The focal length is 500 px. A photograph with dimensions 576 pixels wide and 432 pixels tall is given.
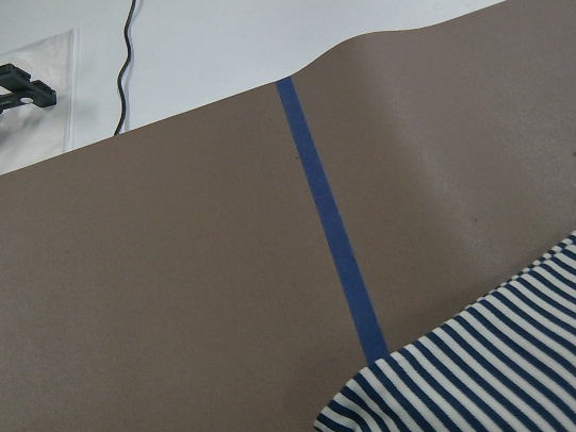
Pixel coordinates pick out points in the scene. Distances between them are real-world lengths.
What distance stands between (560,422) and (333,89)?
202 mm

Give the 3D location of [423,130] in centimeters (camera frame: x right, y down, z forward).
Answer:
(7.2, -4.6, 26.3)

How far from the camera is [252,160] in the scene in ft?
0.921

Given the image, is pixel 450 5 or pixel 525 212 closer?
pixel 525 212

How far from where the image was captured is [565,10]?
0.283m

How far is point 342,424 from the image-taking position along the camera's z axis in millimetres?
190

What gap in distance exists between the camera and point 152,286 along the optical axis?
0.254 meters

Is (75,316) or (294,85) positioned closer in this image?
(75,316)

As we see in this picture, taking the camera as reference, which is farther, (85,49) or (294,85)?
(85,49)

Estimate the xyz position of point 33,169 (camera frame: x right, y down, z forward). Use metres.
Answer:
(-0.163, -0.030, 0.320)

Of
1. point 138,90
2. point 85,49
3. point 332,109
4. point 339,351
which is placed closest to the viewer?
point 339,351

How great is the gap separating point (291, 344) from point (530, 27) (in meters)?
0.226

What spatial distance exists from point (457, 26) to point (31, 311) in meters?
0.292

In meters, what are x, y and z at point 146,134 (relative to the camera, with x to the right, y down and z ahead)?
(-0.089, -0.051, 0.312)

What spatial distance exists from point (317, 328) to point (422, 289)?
49 millimetres

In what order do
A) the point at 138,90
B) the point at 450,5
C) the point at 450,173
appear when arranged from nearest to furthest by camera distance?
the point at 450,173 → the point at 450,5 → the point at 138,90

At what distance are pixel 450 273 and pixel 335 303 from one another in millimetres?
53

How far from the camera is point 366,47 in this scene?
30.0 cm

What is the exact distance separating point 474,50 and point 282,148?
0.125 metres

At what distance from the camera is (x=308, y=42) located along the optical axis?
1.577 ft

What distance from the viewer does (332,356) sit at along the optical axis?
8.44 inches

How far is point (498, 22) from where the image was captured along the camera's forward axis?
29.0 centimetres

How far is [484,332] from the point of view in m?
0.195
